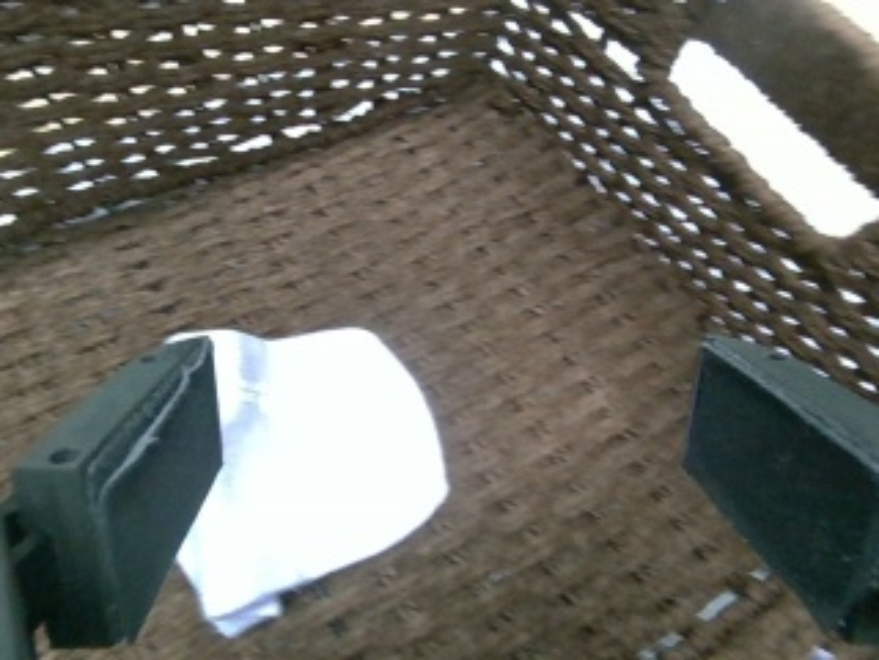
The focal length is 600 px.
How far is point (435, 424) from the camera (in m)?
0.218
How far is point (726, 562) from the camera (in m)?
0.207
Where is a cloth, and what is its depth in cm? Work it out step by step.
Location: (322, 455)
Opposite edges: (308, 334), (314, 578)
Size in the image = sqrt((314 - 308)^2 + (578 - 334)^2) = 244 px
True size: about 8.4 cm
Depth = focal length * true size / size in the image = 600 * 8.4 / 244 = 20.7 cm
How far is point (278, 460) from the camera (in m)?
0.188
